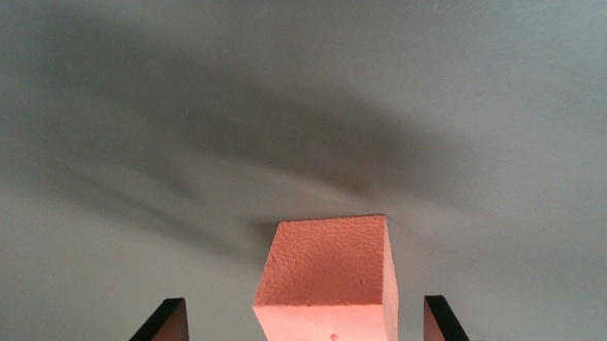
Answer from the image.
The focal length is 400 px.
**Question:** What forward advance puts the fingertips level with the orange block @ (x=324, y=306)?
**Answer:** 0.7 cm

